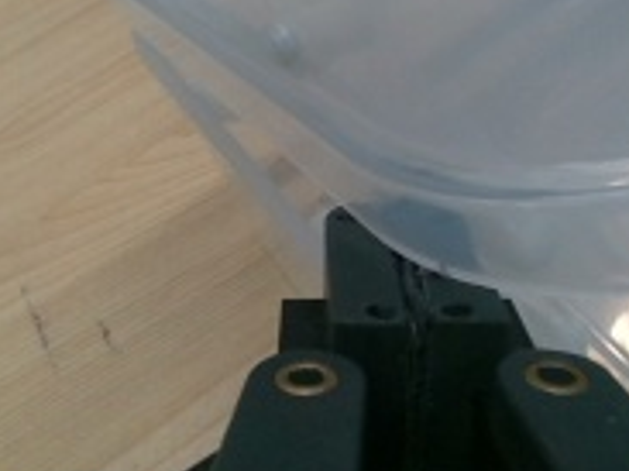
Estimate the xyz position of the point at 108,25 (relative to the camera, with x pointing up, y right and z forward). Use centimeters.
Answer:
(10.0, -9.8, 35.1)

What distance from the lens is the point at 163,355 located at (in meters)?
0.260

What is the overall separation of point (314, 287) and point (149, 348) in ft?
0.202

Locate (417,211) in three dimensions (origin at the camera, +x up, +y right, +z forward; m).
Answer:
(0.004, 0.019, 0.135)

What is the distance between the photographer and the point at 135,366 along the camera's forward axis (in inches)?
10.21

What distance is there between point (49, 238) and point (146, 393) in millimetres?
81

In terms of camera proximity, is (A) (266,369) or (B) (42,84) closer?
(A) (266,369)

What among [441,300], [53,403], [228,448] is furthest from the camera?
[53,403]

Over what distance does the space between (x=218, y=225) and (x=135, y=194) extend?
0.040 metres

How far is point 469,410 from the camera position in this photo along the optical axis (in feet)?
0.270

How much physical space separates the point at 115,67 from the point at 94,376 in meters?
0.147

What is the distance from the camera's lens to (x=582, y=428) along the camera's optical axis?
6.5cm

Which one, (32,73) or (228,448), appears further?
(32,73)

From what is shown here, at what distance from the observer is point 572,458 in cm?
6.1

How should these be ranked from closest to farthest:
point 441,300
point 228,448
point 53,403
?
point 228,448
point 441,300
point 53,403

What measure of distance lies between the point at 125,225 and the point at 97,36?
111mm

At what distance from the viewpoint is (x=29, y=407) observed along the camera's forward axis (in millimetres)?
259

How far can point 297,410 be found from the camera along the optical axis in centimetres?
7.0

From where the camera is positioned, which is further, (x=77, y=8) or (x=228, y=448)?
(x=77, y=8)

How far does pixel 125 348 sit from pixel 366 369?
19.6 cm

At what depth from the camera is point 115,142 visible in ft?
1.027

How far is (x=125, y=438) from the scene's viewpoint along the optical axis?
0.810 ft

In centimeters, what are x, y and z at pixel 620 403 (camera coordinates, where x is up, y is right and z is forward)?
(-1.5, 2.8, 6.9)
